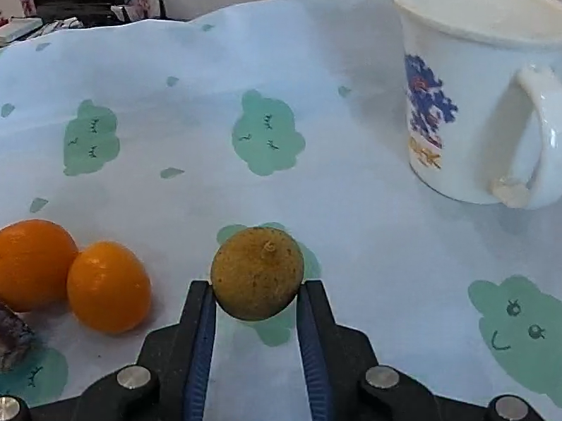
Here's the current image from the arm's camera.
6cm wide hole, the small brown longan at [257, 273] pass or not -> Yes.
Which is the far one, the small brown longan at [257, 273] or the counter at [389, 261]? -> The counter.
